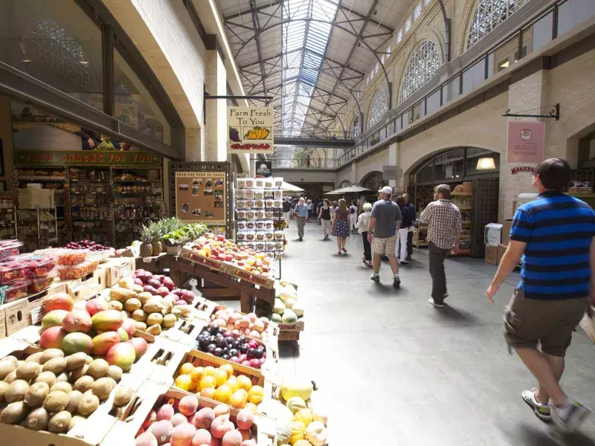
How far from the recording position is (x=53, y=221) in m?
8.42

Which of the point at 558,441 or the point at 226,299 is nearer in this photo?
the point at 558,441

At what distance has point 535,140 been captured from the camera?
6964 mm

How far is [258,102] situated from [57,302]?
23804 mm

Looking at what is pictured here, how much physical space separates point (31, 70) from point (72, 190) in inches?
268

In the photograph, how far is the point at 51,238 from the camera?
26.9ft

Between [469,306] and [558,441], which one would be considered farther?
[469,306]

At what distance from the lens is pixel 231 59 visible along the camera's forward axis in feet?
32.3

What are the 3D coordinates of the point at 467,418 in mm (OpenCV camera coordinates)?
(1257, 1448, 2447)

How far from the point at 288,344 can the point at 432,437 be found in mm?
1839

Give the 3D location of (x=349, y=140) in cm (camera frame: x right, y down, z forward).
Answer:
(407, -642, 2628)

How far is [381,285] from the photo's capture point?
6157 millimetres

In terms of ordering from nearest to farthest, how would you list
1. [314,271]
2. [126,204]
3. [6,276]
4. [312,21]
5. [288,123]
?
[6,276] < [314,271] < [126,204] < [312,21] < [288,123]

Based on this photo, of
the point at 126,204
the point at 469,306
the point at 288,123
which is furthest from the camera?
the point at 288,123

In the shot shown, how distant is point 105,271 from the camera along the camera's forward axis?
9.47ft

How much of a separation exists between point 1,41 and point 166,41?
2.53 metres

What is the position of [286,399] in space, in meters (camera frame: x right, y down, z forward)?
(-0.07, 1.21, 2.31)

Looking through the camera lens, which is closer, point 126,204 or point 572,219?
point 572,219

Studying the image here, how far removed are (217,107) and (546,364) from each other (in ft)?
24.9

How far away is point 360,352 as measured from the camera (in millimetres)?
3550

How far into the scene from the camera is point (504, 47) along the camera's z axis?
935cm

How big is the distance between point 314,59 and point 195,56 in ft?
61.8

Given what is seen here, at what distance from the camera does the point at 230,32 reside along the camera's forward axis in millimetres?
15450
